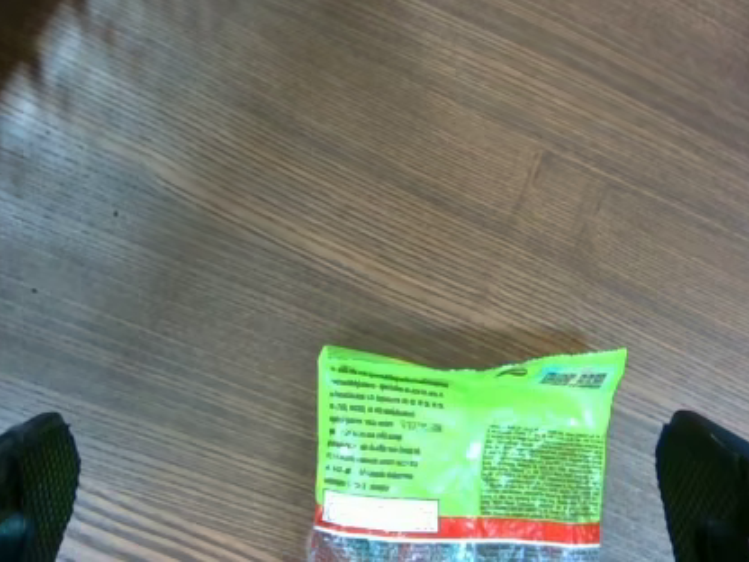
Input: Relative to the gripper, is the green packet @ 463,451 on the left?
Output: No.
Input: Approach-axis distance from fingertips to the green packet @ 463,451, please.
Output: Around 4.2 inches.
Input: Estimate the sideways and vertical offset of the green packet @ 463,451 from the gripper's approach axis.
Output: Right: 1.5 inches / down: 4.4 inches.
